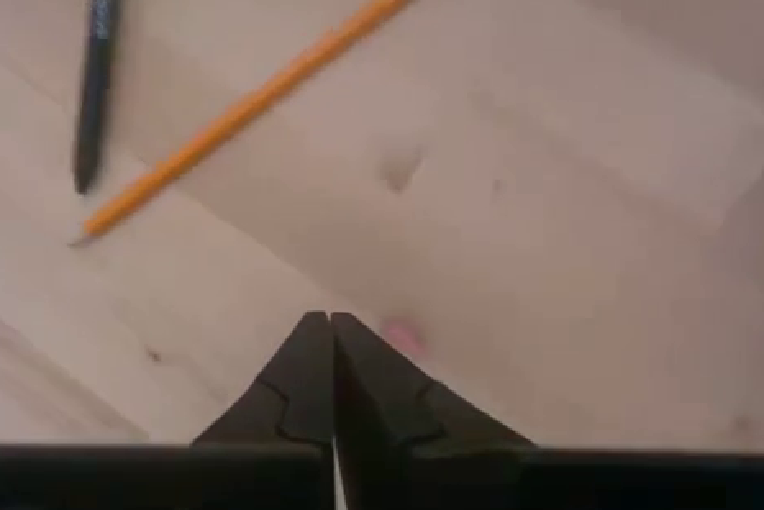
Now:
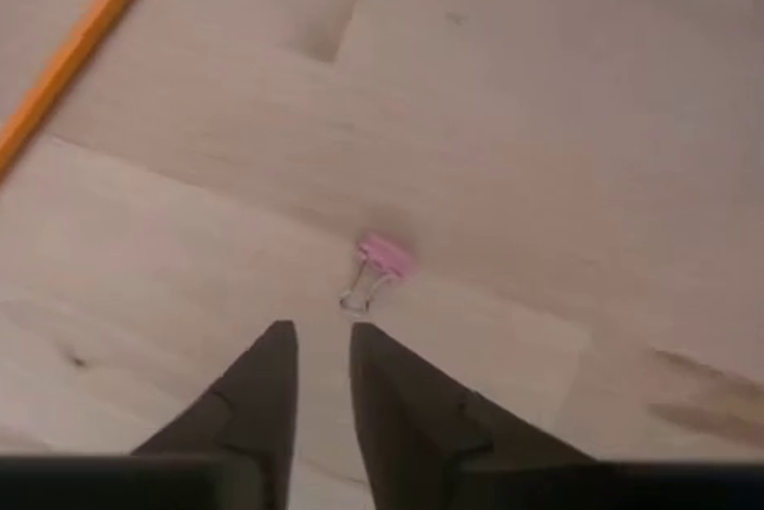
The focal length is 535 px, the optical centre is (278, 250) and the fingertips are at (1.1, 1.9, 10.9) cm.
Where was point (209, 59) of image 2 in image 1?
[309, 166]
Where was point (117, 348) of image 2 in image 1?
[184, 352]
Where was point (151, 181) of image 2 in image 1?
[242, 241]
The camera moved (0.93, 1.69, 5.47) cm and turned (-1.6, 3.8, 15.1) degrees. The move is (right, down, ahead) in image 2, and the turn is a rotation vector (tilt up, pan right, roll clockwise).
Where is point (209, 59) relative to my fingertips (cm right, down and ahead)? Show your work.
In image 1: (309, 166)
Lens distortion: small
With the camera's turn undone = (309, 166) rotated by (1.6, -3.8, -15.1) degrees = (249, 150)
Shift in y = 150 − 59 = 91 px
Pixels from centre = 150 − 250 = -100 px
Depth = (focal length × move down − pixels from centre × move ahead) / shift = (535 × 1.69 − (-100) × 5.47) / 91 = (904.15 − (-547)) / 91 = 1451.15 / 91 = 15.9 cm
Right of the camera = (x − centre x) × depth / focal length = (209 − 278) × 15.9 / 535 = -2.1 cm
Down from the camera = (y − centre y) × depth / focal length = (59 − 250) × 15.9 / 535 = -5.7 cm
Offset = (right, down, depth) − fingertips = (-2.1, -5.7, 15.9) − (1.1, 1.9, 10.9) = (-3.2, -7.6, 5.0) cm
Between the fingers? no
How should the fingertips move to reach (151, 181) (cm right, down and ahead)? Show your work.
In image 1: (242, 241)
Lens distortion: small
With the camera's turn undone = (242, 241) rotated by (1.6, -3.8, -15.1) degrees = (203, 241)
Shift in y = 241 − 181 = 60 px
Pixels from centre = 241 − 250 = -9 px
Depth = (focal length × move down − pixels from centre × move ahead) / shift = (535 × 1.69 − (-9) × 5.47) / 60 = (904.15 − (-49.23)) / 60 = 953.38 / 60 = 15.9 cm
Right of the camera = (x − centre x) × depth / focal length = (151 − 278) × 15.9 / 535 = -3.8 cm
Down from the camera = (y − centre y) × depth / focal length = (181 − 250) × 15.9 / 535 = -2.1 cm
Offset = (right, down, depth) − fingertips = (-3.8, -2.1, 15.9) − (1.1, 1.9, 10.9) = (-4.9, -4.0, 5.0) cm
Between the fingers? no
